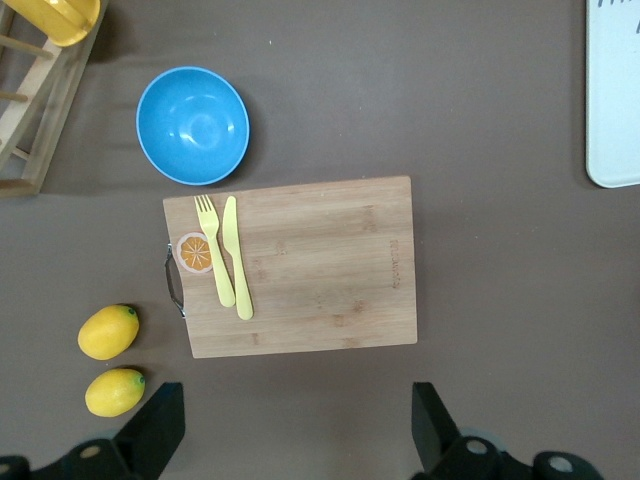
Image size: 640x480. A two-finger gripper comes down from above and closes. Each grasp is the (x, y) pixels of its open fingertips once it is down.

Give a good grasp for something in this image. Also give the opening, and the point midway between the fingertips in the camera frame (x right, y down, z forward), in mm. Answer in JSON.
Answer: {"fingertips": [[93, 371], [141, 408]], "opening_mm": 88, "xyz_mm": [-303, 215, 567]}

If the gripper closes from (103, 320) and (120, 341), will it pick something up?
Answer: No

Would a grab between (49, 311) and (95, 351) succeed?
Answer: No

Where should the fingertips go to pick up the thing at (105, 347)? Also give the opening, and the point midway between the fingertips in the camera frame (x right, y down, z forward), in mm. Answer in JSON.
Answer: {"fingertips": [[91, 307], [133, 351]], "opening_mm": 85, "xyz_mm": [-299, 122, 547]}

